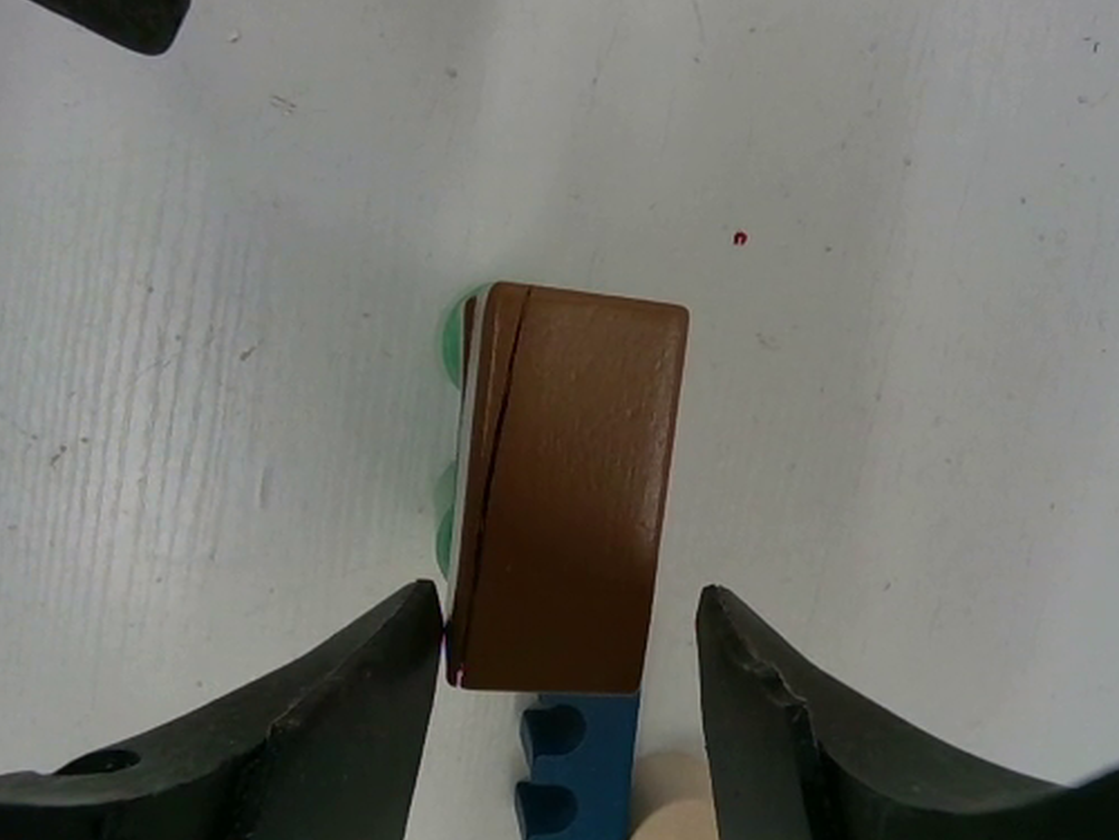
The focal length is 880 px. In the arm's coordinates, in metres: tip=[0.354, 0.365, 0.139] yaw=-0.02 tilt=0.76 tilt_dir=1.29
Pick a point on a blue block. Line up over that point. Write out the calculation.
Blue block: pixel (571, 805)
Spot straight below the gripper: (568, 603)
Error right in the image ≈ 0.019 m
Error up in the image ≈ -0.088 m
Image right, in the arm's axes = (cos(yaw), sin(yaw)) = (cos(-0.02), sin(-0.02)) = (1.000, -0.020)
Image up, in the arm's axes = (-sin(yaw), cos(yaw)) = (0.020, 1.000)
Move = error right * image right + error up * image up = 0.019 * (1.000, -0.020) + (-0.088) * (0.020, 1.000) = (0.017, -0.088) m
Target = tip + move = (0.354, 0.365) + (0.017, -0.088) = (0.371, 0.277) m
Distance to move = sqrt(0.017^2 + (-0.088)^2) = 0.090 m
Lined up before the move (within 0.02 m)? 0.090 >= 0.02, so no
